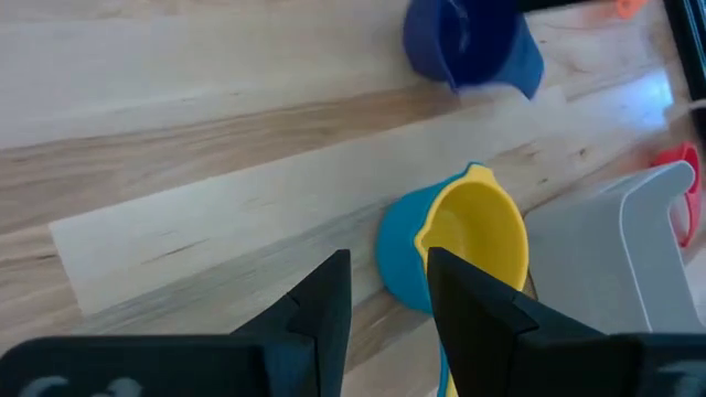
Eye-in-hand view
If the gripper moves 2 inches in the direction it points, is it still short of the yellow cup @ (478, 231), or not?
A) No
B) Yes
B
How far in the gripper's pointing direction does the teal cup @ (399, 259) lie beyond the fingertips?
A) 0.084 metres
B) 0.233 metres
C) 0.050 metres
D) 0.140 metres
A
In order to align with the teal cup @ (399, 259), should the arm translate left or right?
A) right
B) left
A
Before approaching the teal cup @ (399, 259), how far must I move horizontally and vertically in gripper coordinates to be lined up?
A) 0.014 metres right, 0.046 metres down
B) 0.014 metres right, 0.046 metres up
A
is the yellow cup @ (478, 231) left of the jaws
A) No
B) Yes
A
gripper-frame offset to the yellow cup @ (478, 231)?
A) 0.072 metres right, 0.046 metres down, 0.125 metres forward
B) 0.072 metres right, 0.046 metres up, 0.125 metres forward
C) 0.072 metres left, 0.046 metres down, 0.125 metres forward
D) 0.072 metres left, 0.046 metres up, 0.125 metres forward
A
